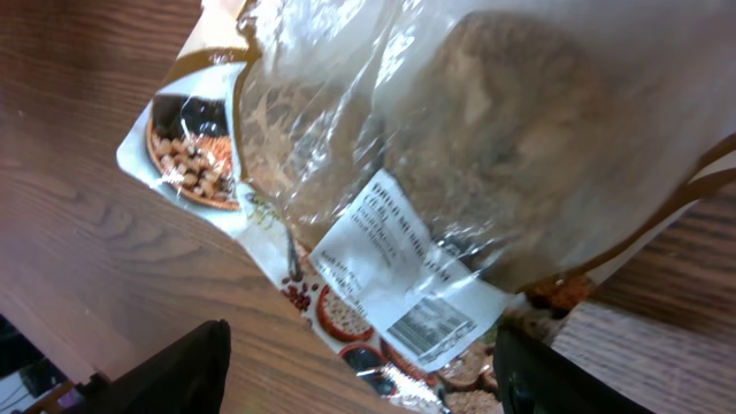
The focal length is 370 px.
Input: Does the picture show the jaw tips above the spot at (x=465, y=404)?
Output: Yes
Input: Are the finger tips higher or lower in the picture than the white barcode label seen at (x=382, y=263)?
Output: Lower
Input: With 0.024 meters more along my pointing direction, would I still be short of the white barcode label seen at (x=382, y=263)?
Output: No
